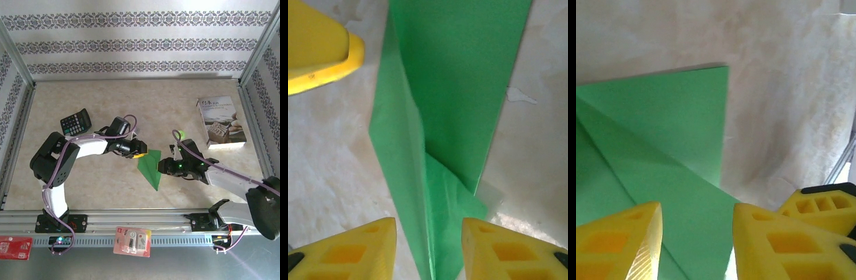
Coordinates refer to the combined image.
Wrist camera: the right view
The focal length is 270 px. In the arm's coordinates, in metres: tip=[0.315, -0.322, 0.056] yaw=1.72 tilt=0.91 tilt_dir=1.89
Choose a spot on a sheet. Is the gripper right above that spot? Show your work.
Sheet: pixel (652, 136)
Where the gripper would land: (629, 180)
Offset right in the image: about 0.015 m
Offset up in the image: about 0.016 m
Image right, in the arm's axes = (cos(yaw), sin(yaw)) = (cos(1.72), sin(1.72)) = (-0.149, 0.989)
Image up, in the arm's axes = (-sin(yaw), cos(yaw)) = (-0.989, -0.149)
Move = offset right * image right + offset up * image up = 0.015 * (-0.149, 0.989) + 0.016 * (-0.989, -0.149) = (-0.018, 0.012) m
Goal = tip + move = (0.315, -0.322) + (-0.018, 0.012) = (0.297, -0.310) m
Length of the move = sqrt((-0.018)^2 + 0.012^2) = 0.022 m
Lined up (within 0.02 m)? 0.022 >= 0.02, so no
